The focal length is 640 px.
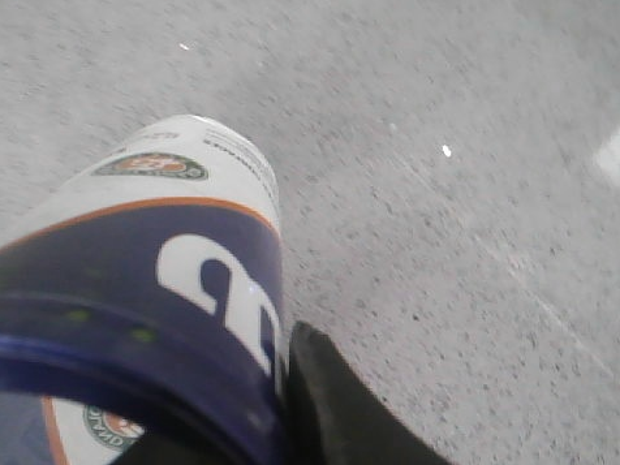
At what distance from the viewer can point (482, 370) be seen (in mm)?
351

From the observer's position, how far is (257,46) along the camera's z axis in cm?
38.0

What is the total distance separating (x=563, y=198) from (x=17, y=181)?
1.018 feet

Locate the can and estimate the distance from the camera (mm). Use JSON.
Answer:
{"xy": [153, 274], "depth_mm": 99}

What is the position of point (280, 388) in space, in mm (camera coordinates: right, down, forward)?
(-5, 25, 103)

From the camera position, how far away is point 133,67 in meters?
0.36

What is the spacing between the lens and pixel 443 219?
1.222 feet

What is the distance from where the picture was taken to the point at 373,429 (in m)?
0.08

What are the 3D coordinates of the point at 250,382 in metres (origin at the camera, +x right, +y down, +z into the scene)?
(-0.009, 0.022, 0.093)

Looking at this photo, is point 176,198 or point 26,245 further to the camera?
point 176,198

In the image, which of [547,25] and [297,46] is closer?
[297,46]

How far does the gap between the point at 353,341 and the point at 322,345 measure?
0.23 m

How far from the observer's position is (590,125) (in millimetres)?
412

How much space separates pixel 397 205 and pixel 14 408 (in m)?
0.26

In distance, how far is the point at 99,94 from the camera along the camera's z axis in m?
0.35

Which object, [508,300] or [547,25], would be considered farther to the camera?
[547,25]

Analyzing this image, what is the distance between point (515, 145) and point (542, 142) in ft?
0.06

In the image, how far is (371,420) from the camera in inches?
3.33
